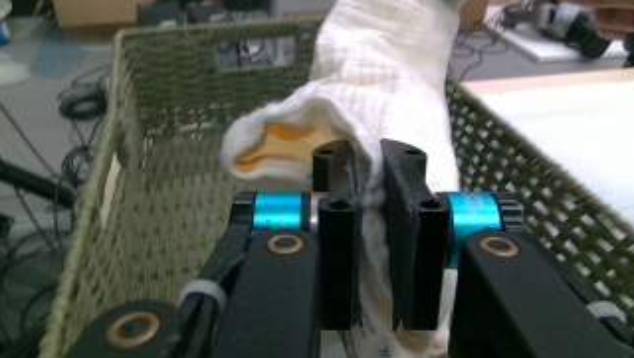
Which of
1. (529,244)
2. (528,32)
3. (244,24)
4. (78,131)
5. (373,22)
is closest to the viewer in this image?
(529,244)

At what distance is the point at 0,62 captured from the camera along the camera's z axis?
210.0cm

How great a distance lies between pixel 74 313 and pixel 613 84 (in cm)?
71.3

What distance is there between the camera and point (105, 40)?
234.1 centimetres

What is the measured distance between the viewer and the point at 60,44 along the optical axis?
2277 millimetres

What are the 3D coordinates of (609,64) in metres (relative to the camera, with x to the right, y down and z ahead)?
(1.526, -0.600, 2.180)

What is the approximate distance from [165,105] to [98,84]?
176.0cm

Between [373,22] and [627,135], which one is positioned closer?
[373,22]

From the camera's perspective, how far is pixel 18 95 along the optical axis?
186.0 centimetres

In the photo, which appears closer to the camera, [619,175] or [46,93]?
[619,175]

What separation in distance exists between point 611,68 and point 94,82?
100.59 inches

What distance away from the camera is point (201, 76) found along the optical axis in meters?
0.433

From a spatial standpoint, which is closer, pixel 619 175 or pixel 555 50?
pixel 619 175

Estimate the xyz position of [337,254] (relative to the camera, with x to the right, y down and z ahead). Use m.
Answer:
(0.004, 0.014, 0.082)

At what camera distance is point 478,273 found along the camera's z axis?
0.065 m

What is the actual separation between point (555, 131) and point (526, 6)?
2396 millimetres

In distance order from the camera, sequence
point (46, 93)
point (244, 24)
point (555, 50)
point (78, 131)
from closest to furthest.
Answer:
point (244, 24) → point (78, 131) → point (46, 93) → point (555, 50)

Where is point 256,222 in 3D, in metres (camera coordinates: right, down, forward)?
(-0.012, 0.008, 0.083)

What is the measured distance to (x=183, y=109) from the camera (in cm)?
45.1

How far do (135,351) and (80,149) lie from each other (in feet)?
5.564

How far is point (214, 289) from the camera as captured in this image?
2.56 inches

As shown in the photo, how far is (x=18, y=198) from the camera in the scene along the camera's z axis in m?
1.251

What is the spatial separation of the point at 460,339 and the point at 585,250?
0.195 m
